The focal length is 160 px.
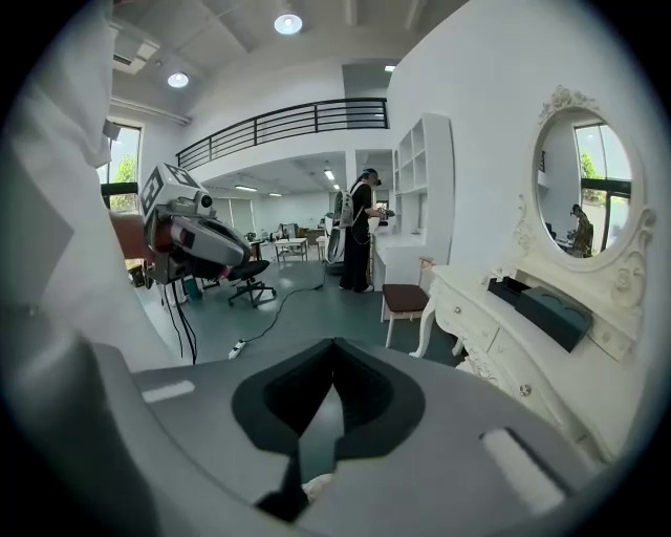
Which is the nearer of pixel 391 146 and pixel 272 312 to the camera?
pixel 272 312

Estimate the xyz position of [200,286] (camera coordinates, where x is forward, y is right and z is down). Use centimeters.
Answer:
(236.0, -243.8, 39.9)

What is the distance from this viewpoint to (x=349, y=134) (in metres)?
2.631

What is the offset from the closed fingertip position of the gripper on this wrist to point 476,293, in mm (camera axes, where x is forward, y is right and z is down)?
(410, 581, 62)

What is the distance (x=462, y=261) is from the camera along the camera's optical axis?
1.101 metres

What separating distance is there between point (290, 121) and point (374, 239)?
3.219 meters

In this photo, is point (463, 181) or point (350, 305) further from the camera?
point (350, 305)

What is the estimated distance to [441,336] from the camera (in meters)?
1.231

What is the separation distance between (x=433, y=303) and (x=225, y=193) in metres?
5.761

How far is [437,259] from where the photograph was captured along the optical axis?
1.315 meters

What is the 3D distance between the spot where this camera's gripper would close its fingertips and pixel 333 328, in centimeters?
151.2

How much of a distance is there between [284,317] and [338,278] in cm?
119.1

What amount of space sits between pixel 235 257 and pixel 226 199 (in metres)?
5.547

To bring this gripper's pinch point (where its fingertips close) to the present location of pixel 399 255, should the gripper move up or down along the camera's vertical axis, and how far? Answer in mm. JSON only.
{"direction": "up", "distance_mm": 137}

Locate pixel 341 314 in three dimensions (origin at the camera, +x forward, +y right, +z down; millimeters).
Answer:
(1730, 65, 552)

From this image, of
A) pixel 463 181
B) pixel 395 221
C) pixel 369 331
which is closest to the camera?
pixel 463 181

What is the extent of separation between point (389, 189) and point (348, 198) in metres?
3.189

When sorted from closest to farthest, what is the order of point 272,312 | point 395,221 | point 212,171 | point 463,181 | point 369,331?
point 463,181 < point 369,331 < point 272,312 < point 395,221 < point 212,171

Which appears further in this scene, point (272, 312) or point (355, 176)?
point (355, 176)

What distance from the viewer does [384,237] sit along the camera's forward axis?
175.3 centimetres

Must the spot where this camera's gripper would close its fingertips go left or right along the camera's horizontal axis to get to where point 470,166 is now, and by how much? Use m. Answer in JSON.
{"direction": "right", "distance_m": 1.006}

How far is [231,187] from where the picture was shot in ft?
13.276

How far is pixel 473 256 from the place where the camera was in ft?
3.172

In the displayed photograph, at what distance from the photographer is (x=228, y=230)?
182mm

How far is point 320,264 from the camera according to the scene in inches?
132.77

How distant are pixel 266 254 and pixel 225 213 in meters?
2.167

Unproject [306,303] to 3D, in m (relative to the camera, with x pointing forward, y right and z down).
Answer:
(1.976, -0.368, 0.496)
